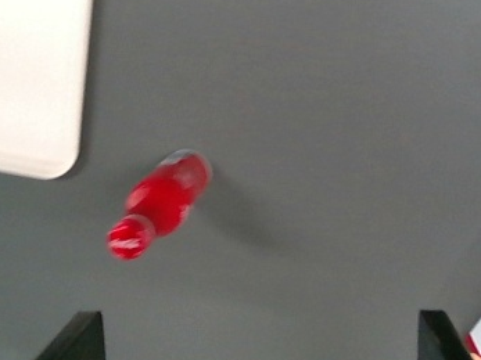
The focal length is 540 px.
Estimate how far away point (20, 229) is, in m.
0.592
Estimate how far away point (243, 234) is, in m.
0.585
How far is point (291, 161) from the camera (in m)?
0.567
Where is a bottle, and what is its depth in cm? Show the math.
Position in the image: (161, 200)
Endpoints: (137, 185), (178, 226)
Span in pixels = √((178 - 137)² + (226 - 185)²) = 58 px
Real span ≈ 5.0 cm
Distance from the camera = focal length · real span / span in pixels = 540 · 5.0 / 58 = 46.6 cm
